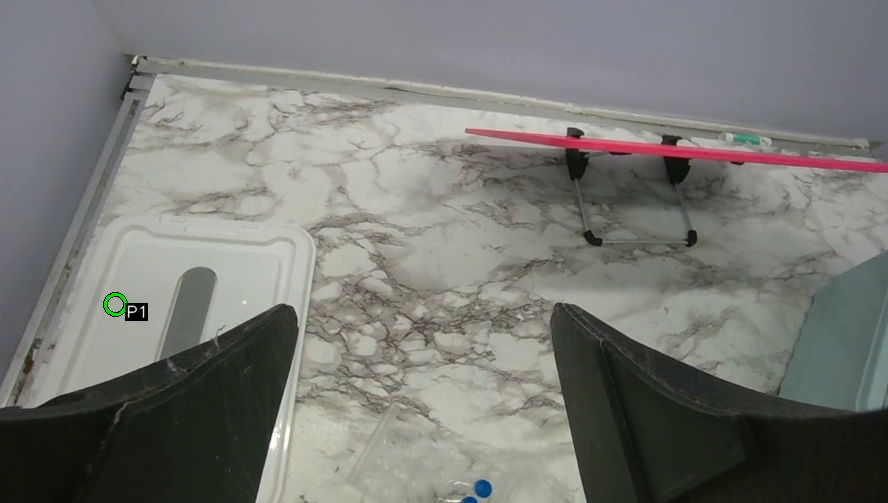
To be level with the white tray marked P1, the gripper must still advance 16.3 cm.
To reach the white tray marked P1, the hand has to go left.
